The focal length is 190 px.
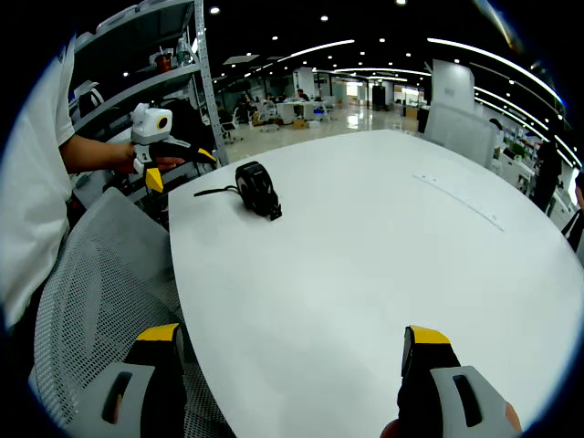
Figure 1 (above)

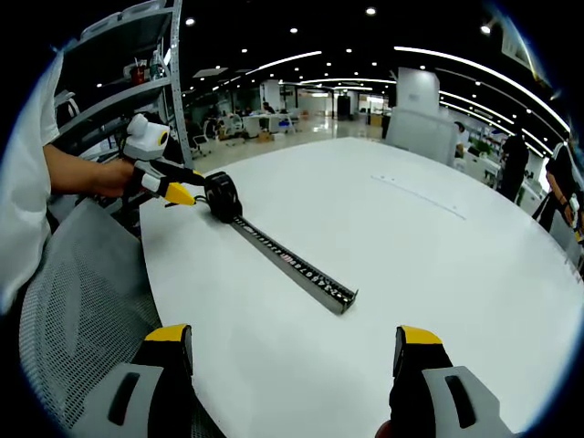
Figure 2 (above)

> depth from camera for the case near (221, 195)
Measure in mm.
333 mm
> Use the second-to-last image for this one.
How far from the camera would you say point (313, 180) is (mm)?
436 mm
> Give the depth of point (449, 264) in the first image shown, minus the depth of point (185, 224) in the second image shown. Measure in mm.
-155 mm
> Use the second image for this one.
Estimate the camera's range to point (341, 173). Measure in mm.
503 mm
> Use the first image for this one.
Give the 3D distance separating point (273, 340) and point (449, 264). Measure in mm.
251 mm
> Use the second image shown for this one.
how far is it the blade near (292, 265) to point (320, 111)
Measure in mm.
6210 mm
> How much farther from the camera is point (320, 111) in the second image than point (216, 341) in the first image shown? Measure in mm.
4959 mm
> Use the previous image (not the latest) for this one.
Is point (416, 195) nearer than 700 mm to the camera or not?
yes
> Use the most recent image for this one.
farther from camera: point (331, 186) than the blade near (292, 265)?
yes
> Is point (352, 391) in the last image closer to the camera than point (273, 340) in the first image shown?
yes
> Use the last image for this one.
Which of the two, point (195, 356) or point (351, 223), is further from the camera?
point (351, 223)
